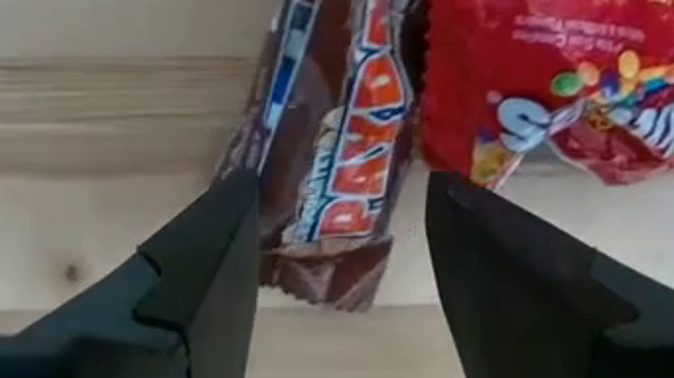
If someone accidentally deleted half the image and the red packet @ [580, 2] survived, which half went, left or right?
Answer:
Left.
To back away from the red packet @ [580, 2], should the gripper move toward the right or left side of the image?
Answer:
Left.
